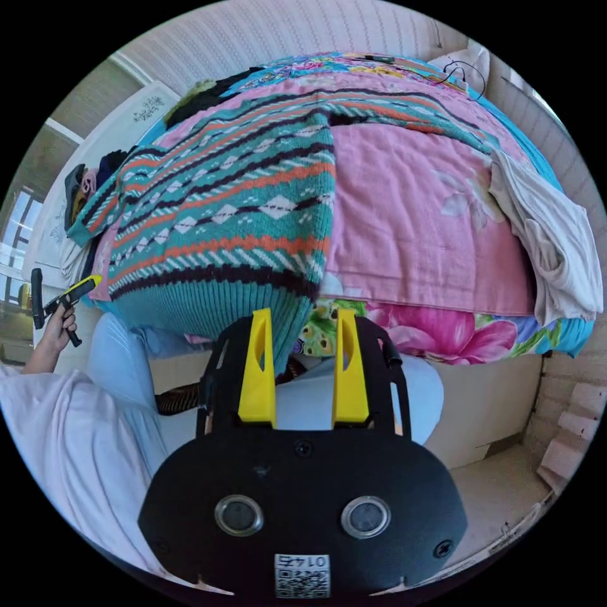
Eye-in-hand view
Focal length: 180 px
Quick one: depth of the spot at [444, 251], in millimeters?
Approximately 122mm.
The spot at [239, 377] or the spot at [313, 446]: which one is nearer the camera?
The spot at [313, 446].
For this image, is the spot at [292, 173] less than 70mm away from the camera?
No.
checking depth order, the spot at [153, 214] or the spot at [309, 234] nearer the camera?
The spot at [309, 234].
